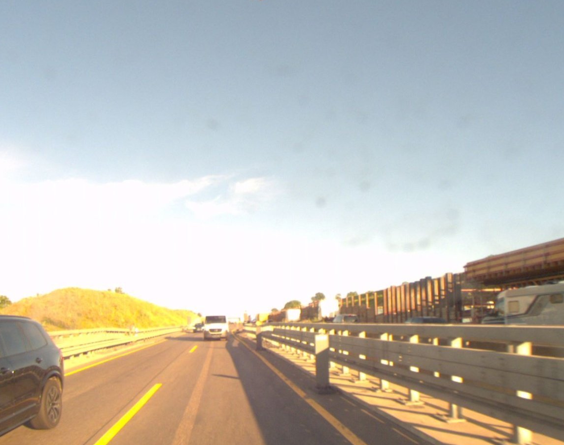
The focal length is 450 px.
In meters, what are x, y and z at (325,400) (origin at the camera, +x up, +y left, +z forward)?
(-3.52, -0.86, 8.63)

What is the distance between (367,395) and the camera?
9.04m

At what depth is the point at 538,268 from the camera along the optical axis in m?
29.0

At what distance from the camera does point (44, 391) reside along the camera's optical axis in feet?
18.7

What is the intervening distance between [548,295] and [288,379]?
13.2 m

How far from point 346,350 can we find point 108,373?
8.47m

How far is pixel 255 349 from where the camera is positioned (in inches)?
917

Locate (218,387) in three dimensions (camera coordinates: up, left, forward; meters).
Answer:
(-4.11, 1.61, 10.64)

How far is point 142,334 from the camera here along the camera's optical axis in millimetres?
34357

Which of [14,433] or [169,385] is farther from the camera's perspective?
[169,385]

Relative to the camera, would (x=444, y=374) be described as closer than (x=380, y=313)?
Yes

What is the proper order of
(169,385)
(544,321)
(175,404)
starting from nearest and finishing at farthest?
(175,404)
(169,385)
(544,321)

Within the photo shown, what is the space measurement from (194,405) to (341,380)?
4176mm

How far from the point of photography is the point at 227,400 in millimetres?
8670

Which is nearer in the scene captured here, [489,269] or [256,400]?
[256,400]

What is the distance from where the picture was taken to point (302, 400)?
8.80 meters

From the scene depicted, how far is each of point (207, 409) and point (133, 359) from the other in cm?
1301

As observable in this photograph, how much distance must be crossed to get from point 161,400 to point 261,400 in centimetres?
213

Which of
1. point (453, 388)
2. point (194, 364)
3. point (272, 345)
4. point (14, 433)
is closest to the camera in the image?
point (14, 433)

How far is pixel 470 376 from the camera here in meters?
5.37

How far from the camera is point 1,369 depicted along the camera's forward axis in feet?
16.1

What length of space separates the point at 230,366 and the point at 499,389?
11.7m

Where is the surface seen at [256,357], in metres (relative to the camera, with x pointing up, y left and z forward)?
(-5.74, 1.11, 18.58)
